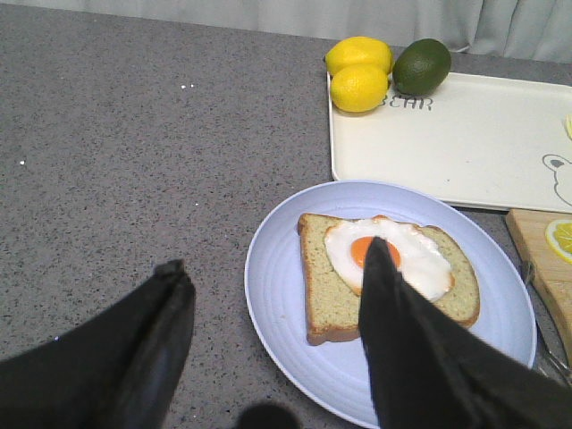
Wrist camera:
closer one? the spot at pixel (524, 281) / the spot at pixel (230, 51)
Reply in plain English.

The spot at pixel (524, 281), it seems.

Do you think the spot at pixel (184, 279) or the spot at pixel (448, 273) is closer to the camera? Reply in plain English.

The spot at pixel (184, 279) is in front.

What's the camera's distance to the spot at pixel (71, 184)? Reply in plain English.

Estimated at 429 millimeters.

What is the true 3D distance from the spot at pixel (230, 51) to the spot at pixel (429, 241)? Reply in plain English.

They're about 423 millimeters apart.

How far into the scene is the spot at pixel (429, 241), counting from the camera? Reply in plain English.

It's 377 millimeters away.

Measure the straight-line distance from the spot at pixel (184, 279) to the spot at pixel (150, 367). Reply in plain English.

I'd say 25 millimeters.

camera to the spot at pixel (150, 367) distance pls
Reply in plain English.

Somewhere near 85 millimeters.

Roughly how far is the spot at pixel (71, 184) from the spot at pixel (524, 281) in the actual scene? Reply in plain English.

About 429 millimeters apart.

